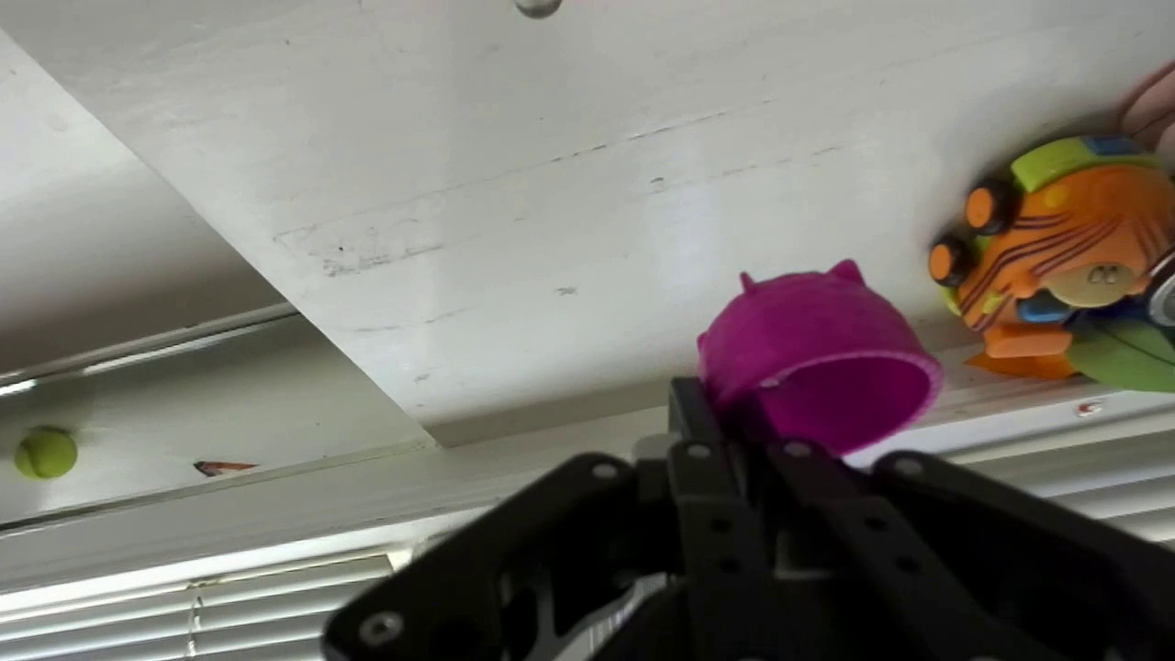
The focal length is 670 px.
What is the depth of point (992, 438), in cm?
46.7
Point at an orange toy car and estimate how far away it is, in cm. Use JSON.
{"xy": [1083, 238], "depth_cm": 33.1}
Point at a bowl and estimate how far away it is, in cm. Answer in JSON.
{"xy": [816, 321], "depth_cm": 15.0}
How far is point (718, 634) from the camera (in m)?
0.074
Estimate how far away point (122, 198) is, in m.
0.578
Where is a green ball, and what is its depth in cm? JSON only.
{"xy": [46, 452], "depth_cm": 82.8}
